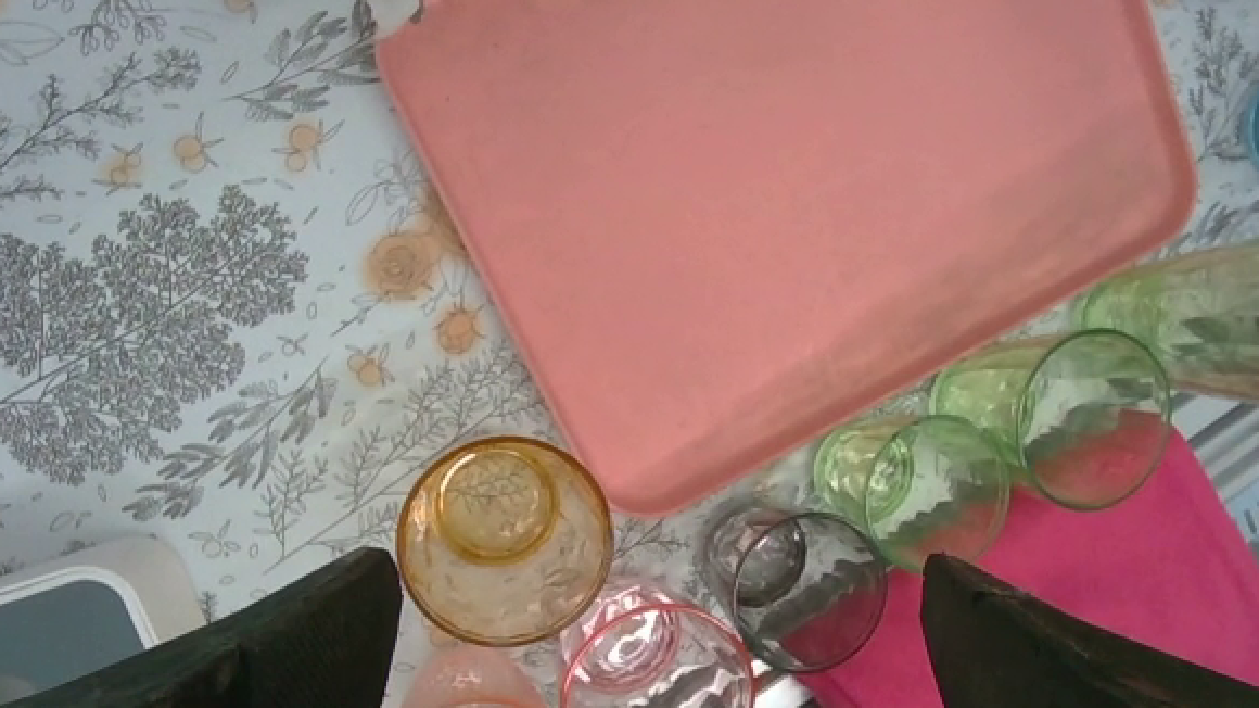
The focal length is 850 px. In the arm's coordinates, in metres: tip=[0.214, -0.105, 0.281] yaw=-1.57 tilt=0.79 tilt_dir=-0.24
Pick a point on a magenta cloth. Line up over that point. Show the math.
Magenta cloth: at (1158, 570)
Spot straight below the gripper: (552, 460)
Gap right in the picture ≈ 0.336 m
Gap up in the picture ≈ -0.076 m
Picture right, in the arm's axes = (cos(yaw), sin(yaw)) = (cos(-1.57), sin(-1.57)) = (0.001, -1.000)
Picture up, in the arm's axes = (-sin(yaw), cos(yaw)) = (1.000, 0.001)
Move = gap right × picture right + gap up × picture up = 0.336 × (0.001, -1.000) + (-0.076) × (1.000, 0.001) = (-0.076, -0.336) m
New position = tip + move = (0.214, -0.105) + (-0.076, -0.336) = (0.138, -0.441) m
Distance to move = √((-0.076)² + (-0.336)²) = 0.344 m
Lined up before the move (within 0.02 m)? 0.344 ≥ 0.02, so no
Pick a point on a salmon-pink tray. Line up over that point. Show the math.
Salmon-pink tray: at (752, 179)
Spot straight below the gripper: (552, 460)
Gap right in the picture ≈ 0.110 m
Gap up in the picture ≈ 0.128 m
Picture right, in the arm's axes = (cos(yaw), sin(yaw)) = (cos(-1.57), sin(-1.57)) = (0.001, -1.000)
Picture up, in the arm's axes = (-sin(yaw), cos(yaw)) = (1.000, 0.001)
Move = gap right × picture right + gap up × picture up = 0.110 × (0.001, -1.000) + 0.128 × (1.000, 0.001) = (0.128, -0.110) m
New position = tip + move = (0.214, -0.105) + (0.128, -0.110) = (0.342, -0.215) m
Distance to move = √(0.128² + (-0.110)²) = 0.169 m
Lined up before the move (within 0.02 m)? 0.169 ≥ 0.02, so no
